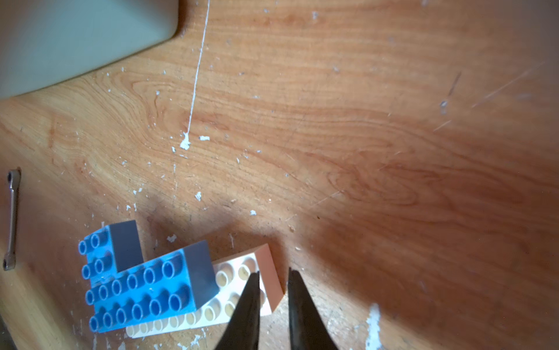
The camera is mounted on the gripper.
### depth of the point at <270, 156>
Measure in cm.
13.8

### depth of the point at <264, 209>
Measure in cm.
13.8

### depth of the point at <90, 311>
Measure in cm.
21.5

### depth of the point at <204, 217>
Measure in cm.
15.9

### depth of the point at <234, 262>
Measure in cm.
11.6

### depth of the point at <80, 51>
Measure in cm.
18.5

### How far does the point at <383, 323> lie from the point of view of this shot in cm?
10.6

